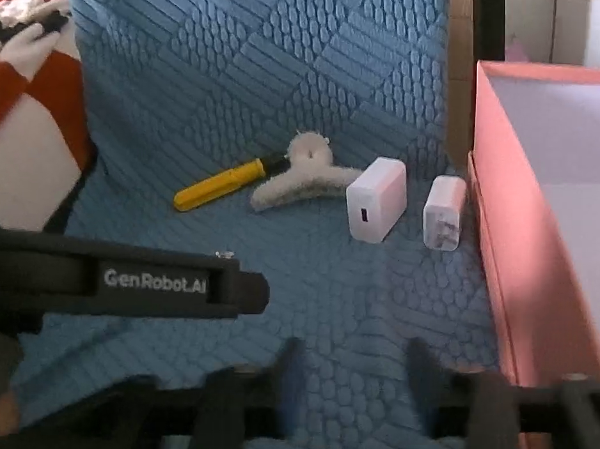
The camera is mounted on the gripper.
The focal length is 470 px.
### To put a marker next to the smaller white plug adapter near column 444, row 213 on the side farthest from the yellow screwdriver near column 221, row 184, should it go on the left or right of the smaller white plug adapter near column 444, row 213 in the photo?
right

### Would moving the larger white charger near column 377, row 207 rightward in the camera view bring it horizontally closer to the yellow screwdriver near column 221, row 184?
no

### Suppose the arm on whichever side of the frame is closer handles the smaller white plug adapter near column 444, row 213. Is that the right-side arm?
yes

